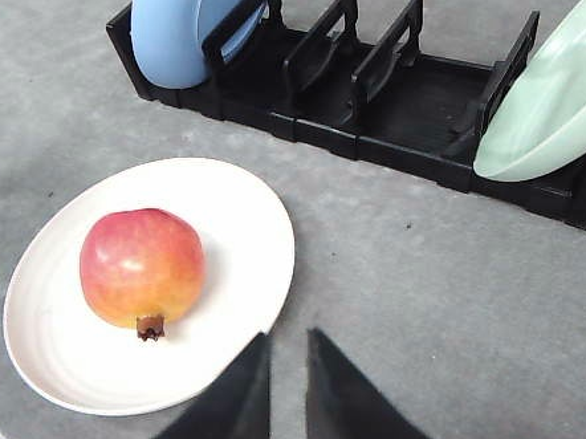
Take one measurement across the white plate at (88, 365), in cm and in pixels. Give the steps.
Physical size: about 20.4 cm
Edges: (33, 388), (263, 182)
Apparent size = sqrt((263 - 33)^2 + (388 - 182)^2) = 309 px
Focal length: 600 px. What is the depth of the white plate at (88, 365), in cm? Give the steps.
Distance = focal length * physical size / apparent size = 600 * 20.4 / 309 = 39.6 cm
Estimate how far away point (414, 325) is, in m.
0.371
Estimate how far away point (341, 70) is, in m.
0.524
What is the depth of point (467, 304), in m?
0.373
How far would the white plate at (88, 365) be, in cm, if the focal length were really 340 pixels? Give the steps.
Distance = focal length * physical size / apparent size = 340 * 20.4 / 309 = 22.4 cm
